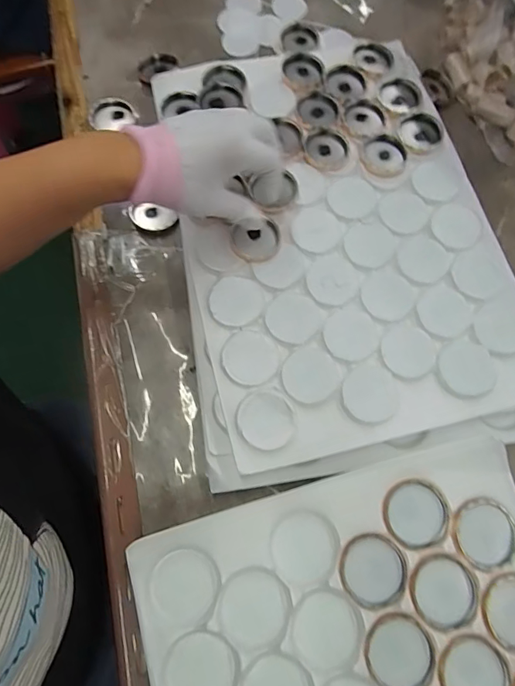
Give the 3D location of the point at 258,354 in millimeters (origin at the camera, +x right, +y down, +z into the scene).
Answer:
(0, 11, 395)

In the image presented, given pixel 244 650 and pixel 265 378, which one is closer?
pixel 244 650

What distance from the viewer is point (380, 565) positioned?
1.116 feet

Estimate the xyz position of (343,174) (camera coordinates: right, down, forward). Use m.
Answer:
(0.090, -0.177, 0.459)

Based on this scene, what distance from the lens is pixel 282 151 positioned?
458 mm

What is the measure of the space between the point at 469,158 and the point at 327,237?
0.216 m

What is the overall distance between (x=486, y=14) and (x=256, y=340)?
1.524 ft

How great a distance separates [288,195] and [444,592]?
14.49 inches

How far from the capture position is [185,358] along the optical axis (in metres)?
0.418

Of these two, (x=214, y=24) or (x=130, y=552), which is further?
(x=214, y=24)

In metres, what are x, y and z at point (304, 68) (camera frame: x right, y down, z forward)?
(0.054, -0.311, 0.493)

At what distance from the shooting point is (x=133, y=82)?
20.42 inches

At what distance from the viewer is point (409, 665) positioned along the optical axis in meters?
0.324

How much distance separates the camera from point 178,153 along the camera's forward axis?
1.045 ft

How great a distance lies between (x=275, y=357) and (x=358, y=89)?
322mm

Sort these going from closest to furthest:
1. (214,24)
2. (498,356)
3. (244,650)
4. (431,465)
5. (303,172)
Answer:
(244,650), (431,465), (498,356), (303,172), (214,24)

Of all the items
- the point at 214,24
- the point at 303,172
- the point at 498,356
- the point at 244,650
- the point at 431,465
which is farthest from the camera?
the point at 214,24

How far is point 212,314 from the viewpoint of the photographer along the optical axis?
1.327ft

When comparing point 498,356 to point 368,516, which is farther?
point 498,356

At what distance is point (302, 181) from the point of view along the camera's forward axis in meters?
0.451

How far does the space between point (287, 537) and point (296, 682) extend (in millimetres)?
94

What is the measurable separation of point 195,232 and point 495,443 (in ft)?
1.066

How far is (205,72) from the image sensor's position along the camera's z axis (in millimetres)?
485
